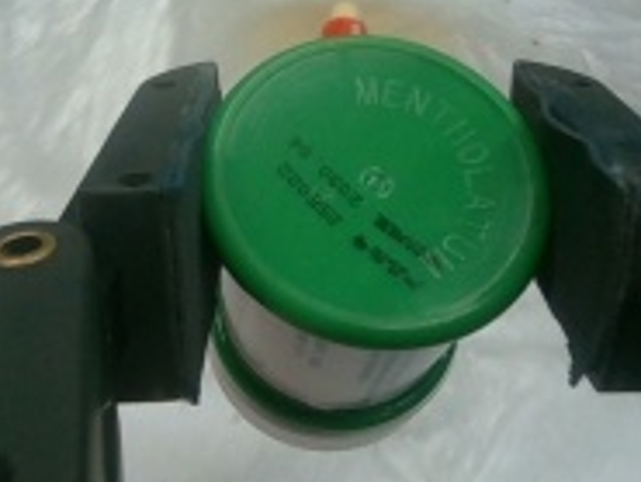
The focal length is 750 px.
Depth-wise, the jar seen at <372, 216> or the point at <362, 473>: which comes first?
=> the jar seen at <372, 216>
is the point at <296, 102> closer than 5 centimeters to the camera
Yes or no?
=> no
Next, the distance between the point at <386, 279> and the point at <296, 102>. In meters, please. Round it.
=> ~0.02 meters
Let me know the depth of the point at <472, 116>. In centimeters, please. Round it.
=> ~8 centimeters
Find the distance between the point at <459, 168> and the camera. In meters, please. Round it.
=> ~0.08 meters
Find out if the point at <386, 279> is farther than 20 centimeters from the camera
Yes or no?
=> no
